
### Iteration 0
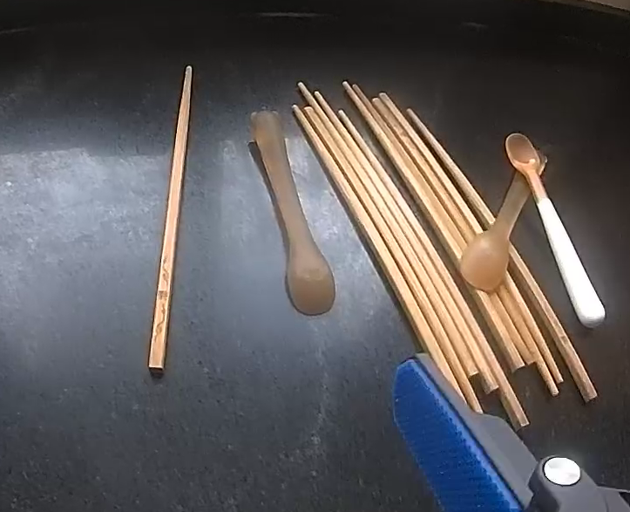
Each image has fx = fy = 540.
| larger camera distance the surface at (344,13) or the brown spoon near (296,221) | The surface at (344,13). |

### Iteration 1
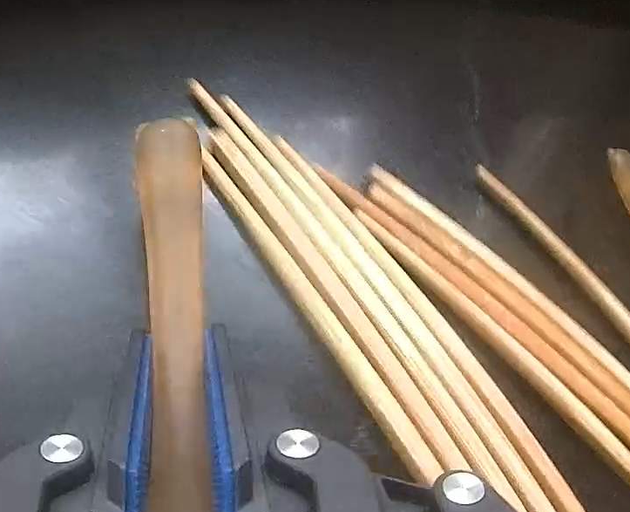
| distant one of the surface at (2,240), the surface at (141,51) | The surface at (141,51). |

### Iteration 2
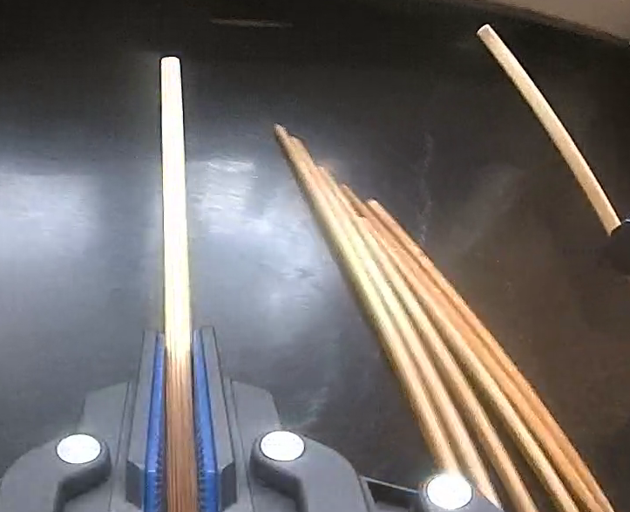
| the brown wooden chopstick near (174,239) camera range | 14 cm. |
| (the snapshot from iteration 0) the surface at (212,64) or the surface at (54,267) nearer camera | The surface at (54,267). |
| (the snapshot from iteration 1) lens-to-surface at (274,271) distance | 17 cm. |

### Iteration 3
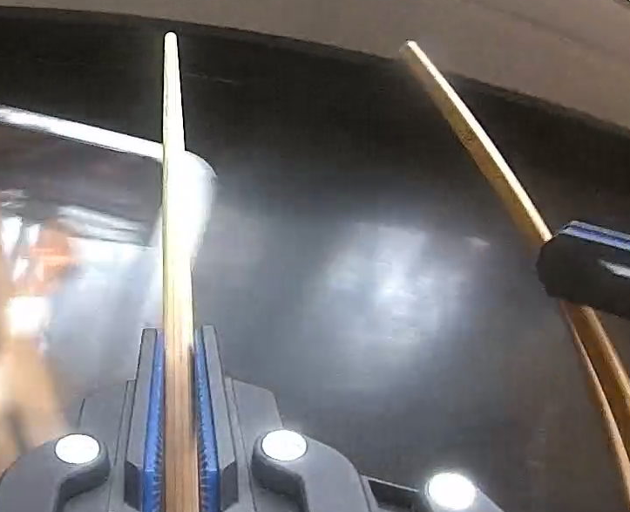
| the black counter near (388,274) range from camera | 35 cm. |
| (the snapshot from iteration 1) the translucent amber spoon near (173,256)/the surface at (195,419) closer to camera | The surface at (195,419). |
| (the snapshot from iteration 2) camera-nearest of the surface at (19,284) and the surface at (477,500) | The surface at (477,500). |
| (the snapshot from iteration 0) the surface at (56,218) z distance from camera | 28 cm. |
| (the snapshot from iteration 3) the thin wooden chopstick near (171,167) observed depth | 15 cm. |
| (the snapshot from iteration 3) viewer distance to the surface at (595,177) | 52 cm. |
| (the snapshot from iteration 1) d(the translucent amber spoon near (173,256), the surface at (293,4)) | 17 cm. |
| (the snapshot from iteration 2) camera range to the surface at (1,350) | 19 cm. |
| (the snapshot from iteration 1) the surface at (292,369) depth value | 15 cm. |
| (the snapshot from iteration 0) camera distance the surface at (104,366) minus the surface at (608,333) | -7 cm. |
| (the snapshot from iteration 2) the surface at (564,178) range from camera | 38 cm. |
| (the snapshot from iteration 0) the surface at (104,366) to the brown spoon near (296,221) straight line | 13 cm. |
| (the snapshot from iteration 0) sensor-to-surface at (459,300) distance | 29 cm. |
